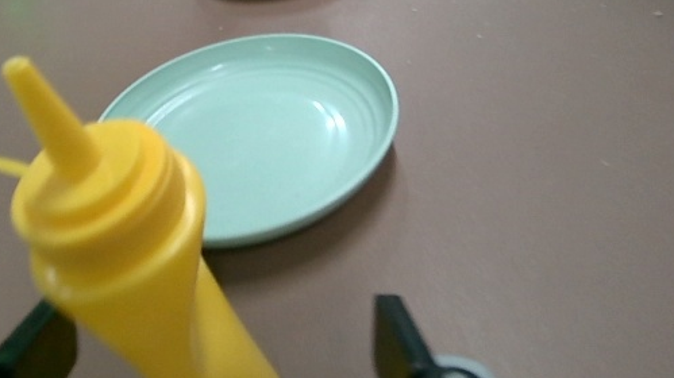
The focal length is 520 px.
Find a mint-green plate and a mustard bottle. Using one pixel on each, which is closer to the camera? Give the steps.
Mint-green plate: at (282, 119), depth ≈ 35.4 cm
Mustard bottle: at (108, 201), depth ≈ 10.5 cm
Depths: 10.5 < 35.4
Answer: mustard bottle
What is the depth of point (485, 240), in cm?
25.4
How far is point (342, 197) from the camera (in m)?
0.261
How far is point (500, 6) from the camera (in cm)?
42.8
